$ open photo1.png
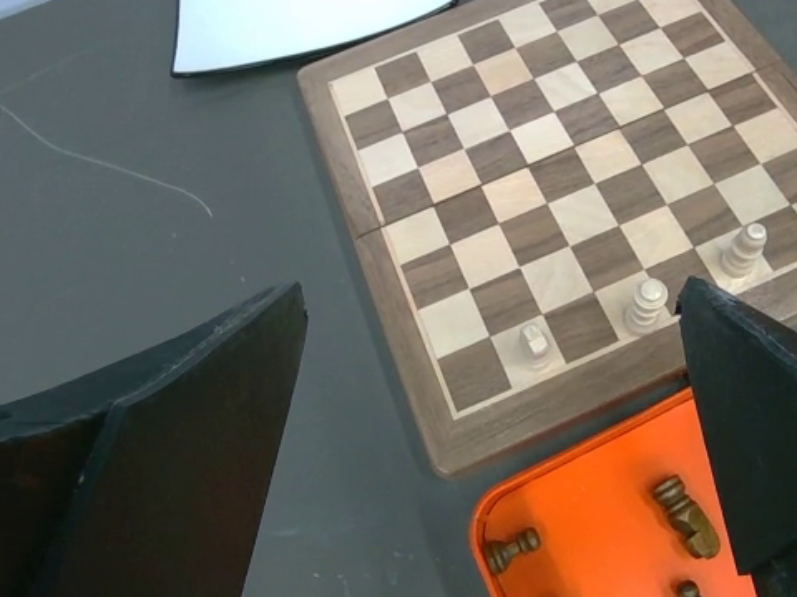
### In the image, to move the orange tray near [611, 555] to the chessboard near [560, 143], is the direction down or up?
up

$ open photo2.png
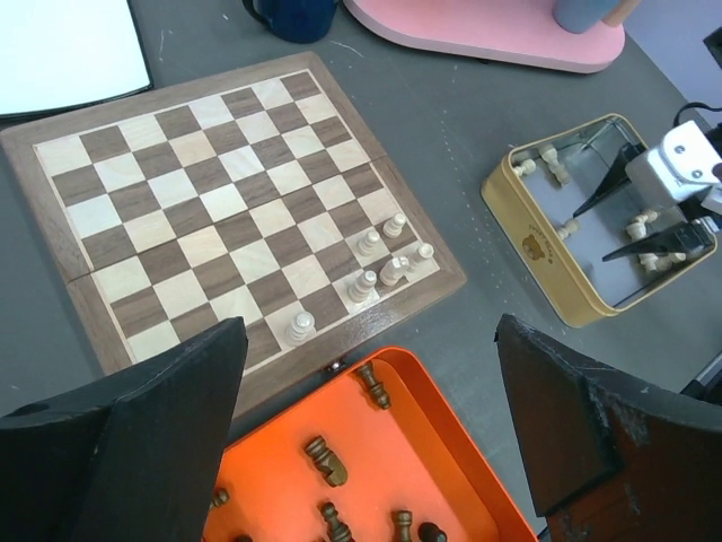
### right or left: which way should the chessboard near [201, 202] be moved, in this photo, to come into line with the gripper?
right

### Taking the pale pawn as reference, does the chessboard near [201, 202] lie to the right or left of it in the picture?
left

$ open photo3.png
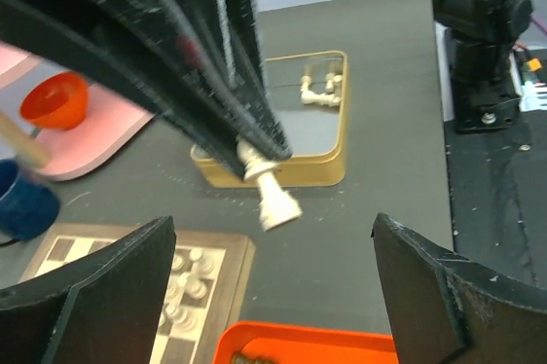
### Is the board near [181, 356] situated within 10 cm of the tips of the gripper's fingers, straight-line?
no

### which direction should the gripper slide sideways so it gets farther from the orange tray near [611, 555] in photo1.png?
left

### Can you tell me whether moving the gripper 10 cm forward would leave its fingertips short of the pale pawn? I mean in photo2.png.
yes

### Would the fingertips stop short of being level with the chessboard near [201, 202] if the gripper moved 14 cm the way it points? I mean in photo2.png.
yes

